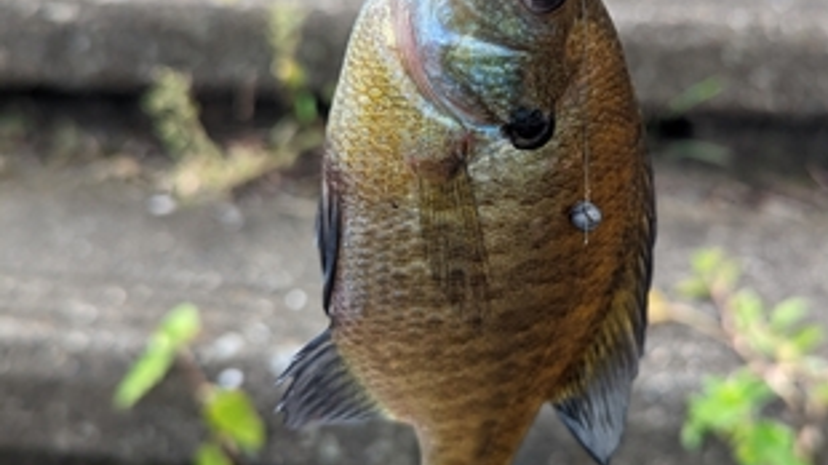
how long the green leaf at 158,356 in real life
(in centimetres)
Around 7.2cm
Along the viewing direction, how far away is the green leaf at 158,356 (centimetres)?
Around 91.5cm
